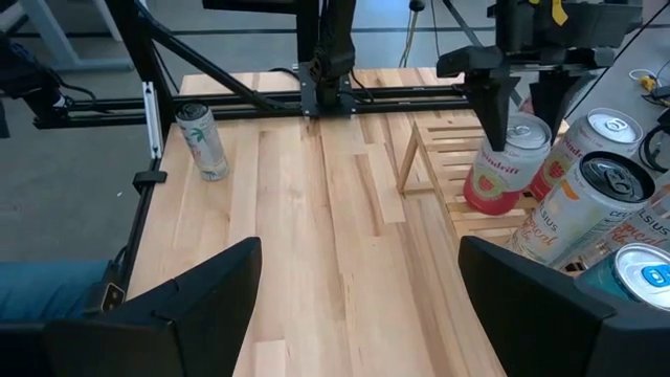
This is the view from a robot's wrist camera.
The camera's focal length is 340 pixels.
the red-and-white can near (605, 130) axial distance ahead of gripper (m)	0.263
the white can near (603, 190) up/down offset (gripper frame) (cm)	3.6 down
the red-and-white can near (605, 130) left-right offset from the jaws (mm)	283 to the right
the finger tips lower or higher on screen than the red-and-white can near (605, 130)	lower
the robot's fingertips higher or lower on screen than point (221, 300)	higher
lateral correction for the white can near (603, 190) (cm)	20.1 to the right
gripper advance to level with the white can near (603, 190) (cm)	14.9
